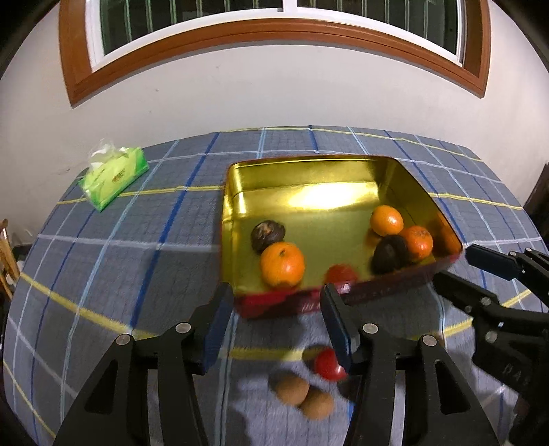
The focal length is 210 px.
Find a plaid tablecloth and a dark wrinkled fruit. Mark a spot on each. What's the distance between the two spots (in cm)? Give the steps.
Plaid tablecloth: at (113, 260), depth ~ 21.4 cm
Dark wrinkled fruit: at (267, 234), depth ~ 20.8 cm
Offset in the image plane ~ 20.6 cm
Depth offset = 21.4 - 20.8 = 0.6 cm
Distance = sqrt(offset in the image plane**2 + depth offset**2) = sqrt(20.6**2 + 0.6**2) = 20.6 cm
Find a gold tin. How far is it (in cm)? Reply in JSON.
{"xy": [308, 175], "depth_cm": 27.6}
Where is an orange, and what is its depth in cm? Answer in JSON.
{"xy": [282, 264], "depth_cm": 17.3}
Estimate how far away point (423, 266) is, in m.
0.144
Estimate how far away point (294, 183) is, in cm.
28.4
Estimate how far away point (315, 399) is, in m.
0.111
